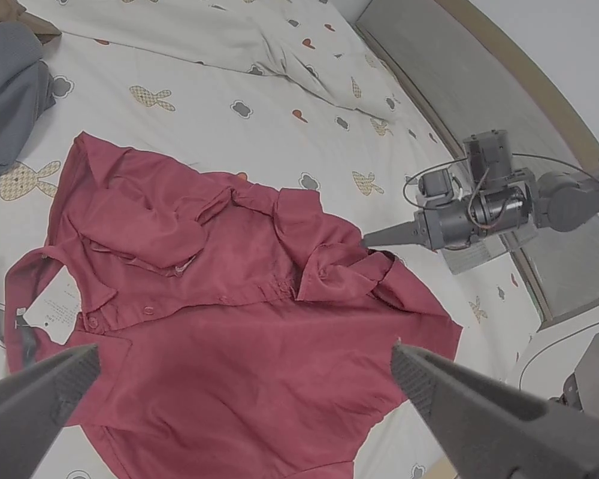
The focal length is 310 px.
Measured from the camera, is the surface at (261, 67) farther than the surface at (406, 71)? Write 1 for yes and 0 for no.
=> 0
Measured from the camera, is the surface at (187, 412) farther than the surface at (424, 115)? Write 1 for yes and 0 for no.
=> 0
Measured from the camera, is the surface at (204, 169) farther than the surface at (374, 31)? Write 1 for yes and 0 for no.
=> 0
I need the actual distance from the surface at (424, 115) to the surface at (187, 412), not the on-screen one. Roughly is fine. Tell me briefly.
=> It comes to 122 centimeters.
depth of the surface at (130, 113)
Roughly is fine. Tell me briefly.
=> Close to 41 centimeters.
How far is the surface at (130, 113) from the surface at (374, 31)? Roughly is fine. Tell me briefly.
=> I get 126 centimeters.
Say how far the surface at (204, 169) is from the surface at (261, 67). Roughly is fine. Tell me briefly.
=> The distance is about 36 centimeters.
